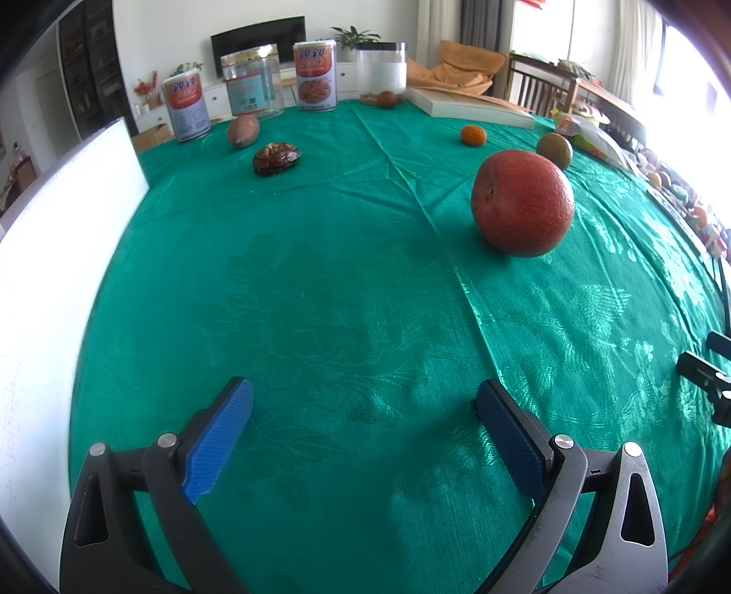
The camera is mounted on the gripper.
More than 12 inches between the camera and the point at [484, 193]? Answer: no
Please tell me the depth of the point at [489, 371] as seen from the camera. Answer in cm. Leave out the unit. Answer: 11.9
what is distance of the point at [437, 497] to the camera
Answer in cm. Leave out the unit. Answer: 8.7
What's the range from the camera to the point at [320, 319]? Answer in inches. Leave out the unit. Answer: 5.4
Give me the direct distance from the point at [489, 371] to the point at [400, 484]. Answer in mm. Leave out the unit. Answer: 64
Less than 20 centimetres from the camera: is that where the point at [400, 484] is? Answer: yes
